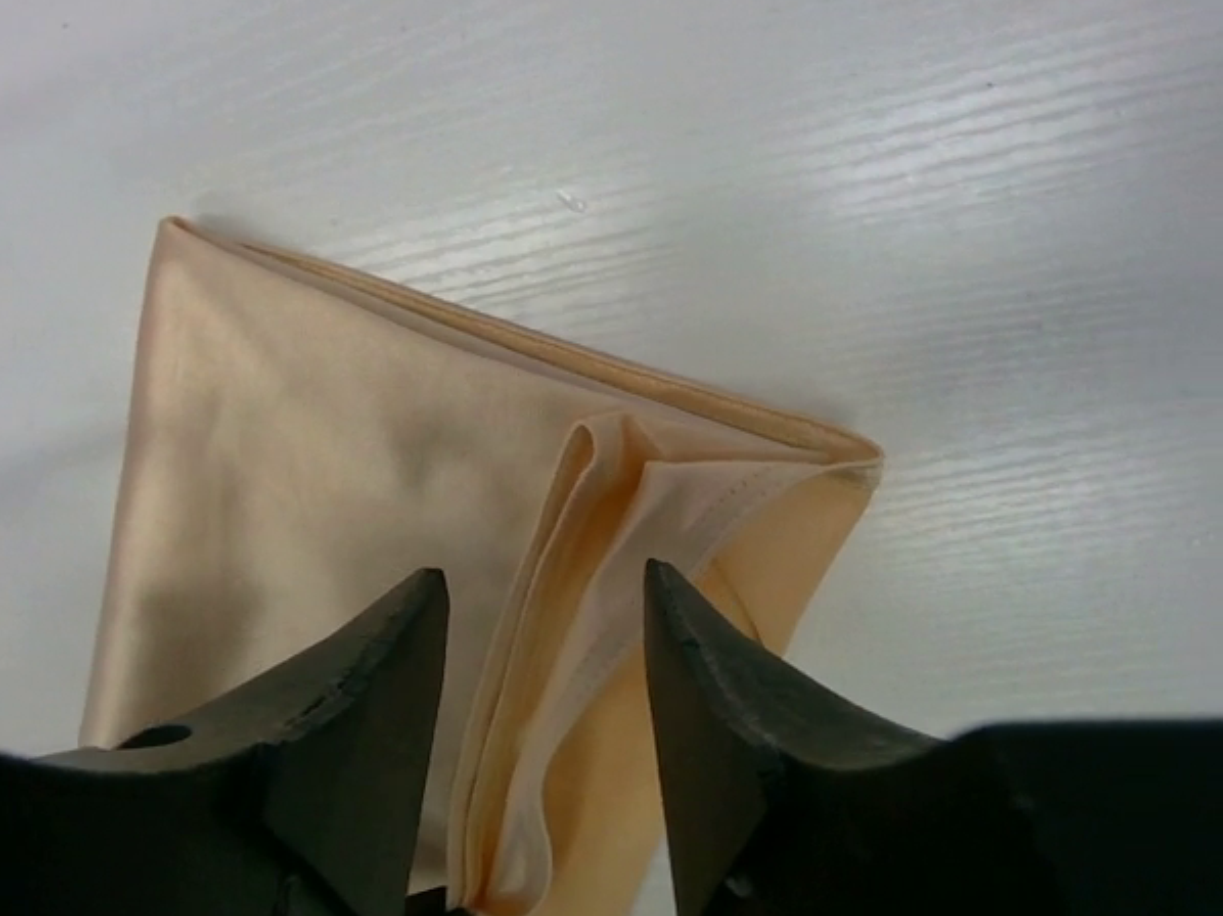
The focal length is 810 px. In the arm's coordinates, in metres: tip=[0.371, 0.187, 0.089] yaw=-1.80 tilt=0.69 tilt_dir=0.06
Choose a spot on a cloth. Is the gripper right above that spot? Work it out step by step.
Cloth: pixel (344, 432)
Where the gripper would land: (599, 515)
Offset right in the image: about -0.071 m
Offset up in the image: about 0.018 m
Image right, in the arm's axes = (cos(yaw), sin(yaw)) = (cos(-1.80), sin(-1.80)) = (-0.227, -0.974)
Image up, in the arm's axes = (-sin(yaw), cos(yaw)) = (0.974, -0.227)
Move = offset right * image right + offset up * image up = -0.071 * (-0.227, -0.974) + 0.018 * (0.974, -0.227) = (0.034, 0.065) m
Target = tip + move = (0.371, 0.187) + (0.034, 0.065) = (0.405, 0.252) m
Distance to move = sqrt(0.034^2 + 0.065^2) = 0.073 m
Lined up (within 0.02 m)? 0.073 >= 0.02, so no
